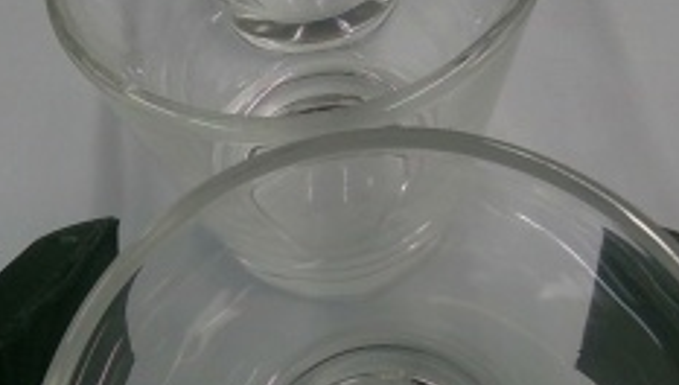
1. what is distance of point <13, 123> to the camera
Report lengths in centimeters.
18.5 centimeters
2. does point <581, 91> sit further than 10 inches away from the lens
no
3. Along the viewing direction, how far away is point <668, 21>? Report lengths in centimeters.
18.5 centimeters
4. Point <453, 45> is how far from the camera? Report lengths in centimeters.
18.7 centimeters
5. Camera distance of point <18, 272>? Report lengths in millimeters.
73 millimeters
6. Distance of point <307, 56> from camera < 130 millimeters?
no
